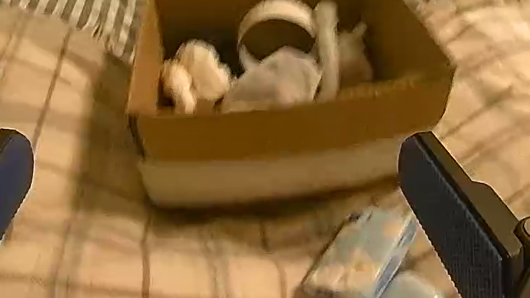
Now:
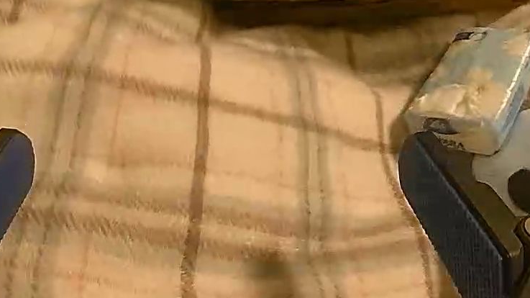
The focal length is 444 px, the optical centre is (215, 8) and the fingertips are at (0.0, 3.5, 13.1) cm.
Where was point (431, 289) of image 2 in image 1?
out of view
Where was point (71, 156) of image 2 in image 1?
out of view
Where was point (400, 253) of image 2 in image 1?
out of view
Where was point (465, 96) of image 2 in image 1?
[345, 273]
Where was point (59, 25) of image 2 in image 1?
[42, 245]
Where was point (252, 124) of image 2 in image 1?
out of view
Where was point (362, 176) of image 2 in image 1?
out of view
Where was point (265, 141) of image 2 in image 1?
out of view
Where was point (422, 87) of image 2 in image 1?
[318, 260]
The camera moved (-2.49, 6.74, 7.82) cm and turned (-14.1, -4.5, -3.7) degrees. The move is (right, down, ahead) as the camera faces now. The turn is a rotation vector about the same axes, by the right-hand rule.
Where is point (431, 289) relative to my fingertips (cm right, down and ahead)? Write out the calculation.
Same point in image 1: out of view, so can't triangulate
Depth by eye: about 12.6 cm
Right of the camera: about 8.0 cm
Down from the camera: about 10.5 cm
Offset = (right, down, depth) - fingertips = (8.0, 10.5, 12.6) - (0.0, 3.5, 13.1) = (8.0, 7.0, -0.5) cm
Would the fingertips close on that exact spot? no
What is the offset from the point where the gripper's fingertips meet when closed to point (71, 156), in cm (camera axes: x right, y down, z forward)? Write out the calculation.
Same point in image 1: out of view, so can't triangulate
Depth by eye: about 13.8 cm
Right of the camera: about -4.8 cm
Down from the camera: about 5.0 cm
Offset = (right, down, depth) - fingertips = (-4.8, 5.0, 13.8) - (0.0, 3.5, 13.1) = (-4.8, 1.5, 0.7) cm
Would the fingertips close on that exact spot? maybe
